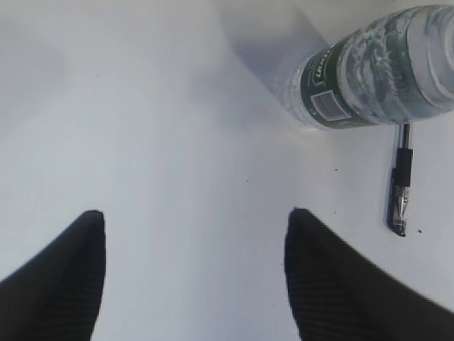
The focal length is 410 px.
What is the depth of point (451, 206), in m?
0.337
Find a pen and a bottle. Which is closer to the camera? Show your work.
Pen: at (401, 174), depth ≈ 32.7 cm
Bottle: at (390, 73), depth ≈ 20.6 cm
Depths: 20.6 < 32.7
Closer: bottle
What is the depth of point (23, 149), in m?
0.292
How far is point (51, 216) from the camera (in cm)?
29.2
